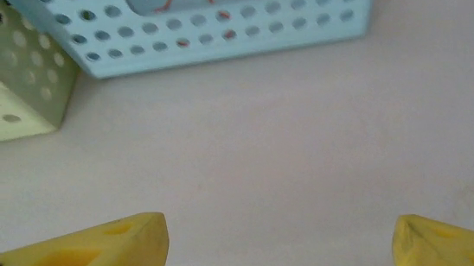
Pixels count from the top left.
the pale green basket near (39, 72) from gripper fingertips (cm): 18
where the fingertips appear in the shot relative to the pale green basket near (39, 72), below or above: below
